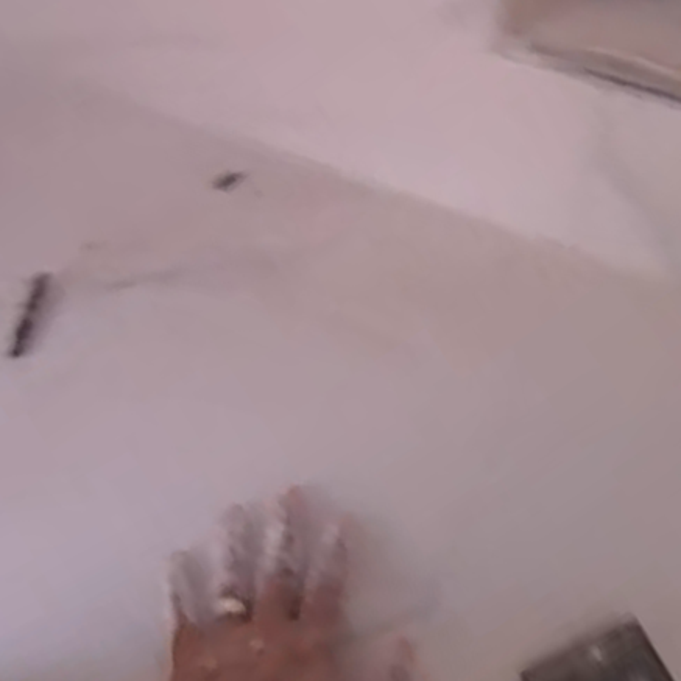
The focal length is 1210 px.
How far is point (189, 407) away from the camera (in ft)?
2.335

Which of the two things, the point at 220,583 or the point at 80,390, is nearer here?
the point at 220,583

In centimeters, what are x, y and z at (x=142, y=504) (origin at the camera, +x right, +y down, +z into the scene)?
(-10.6, 8.8, 67.0)

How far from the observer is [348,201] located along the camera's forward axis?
780 mm

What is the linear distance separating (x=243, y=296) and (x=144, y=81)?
0.163 meters

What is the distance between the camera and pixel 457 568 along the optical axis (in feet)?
2.117

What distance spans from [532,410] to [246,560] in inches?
7.08

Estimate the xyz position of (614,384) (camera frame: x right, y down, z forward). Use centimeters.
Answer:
(15.6, 2.5, 67.4)

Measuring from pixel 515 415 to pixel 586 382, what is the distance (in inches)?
1.78

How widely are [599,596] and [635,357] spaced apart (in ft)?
0.457

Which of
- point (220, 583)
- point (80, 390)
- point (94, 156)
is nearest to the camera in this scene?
point (220, 583)

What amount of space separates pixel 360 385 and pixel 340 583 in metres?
0.133

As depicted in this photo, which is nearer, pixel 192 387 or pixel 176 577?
pixel 176 577

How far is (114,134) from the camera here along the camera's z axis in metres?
0.809

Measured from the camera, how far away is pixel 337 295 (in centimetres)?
74.8

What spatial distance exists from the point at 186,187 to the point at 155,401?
0.515 feet

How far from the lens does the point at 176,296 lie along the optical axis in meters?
0.761

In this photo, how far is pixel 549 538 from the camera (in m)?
0.642

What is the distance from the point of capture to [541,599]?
62.6cm

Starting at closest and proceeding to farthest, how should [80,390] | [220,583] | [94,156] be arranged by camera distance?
[220,583], [80,390], [94,156]

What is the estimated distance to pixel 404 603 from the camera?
637mm

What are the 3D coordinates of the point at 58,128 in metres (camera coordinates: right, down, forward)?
(-0.185, -0.140, 0.813)

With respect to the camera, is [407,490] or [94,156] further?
[94,156]
